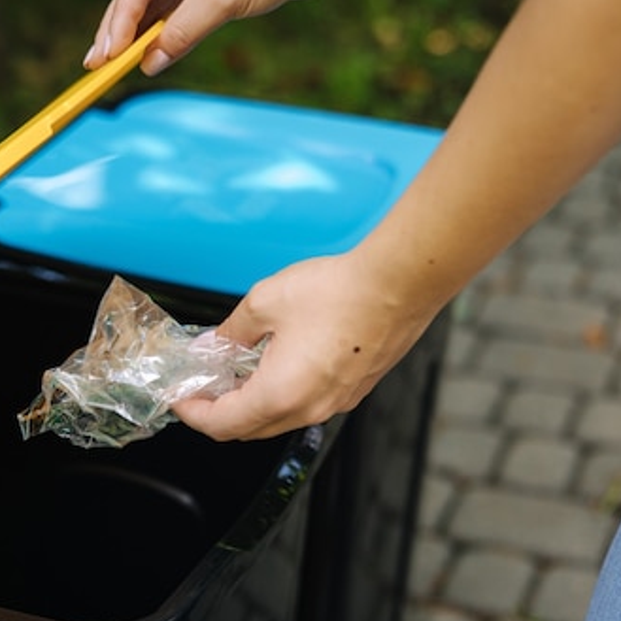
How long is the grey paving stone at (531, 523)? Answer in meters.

0.16 m

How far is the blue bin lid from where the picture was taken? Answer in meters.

1.61 m

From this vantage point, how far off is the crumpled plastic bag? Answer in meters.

1.28 m

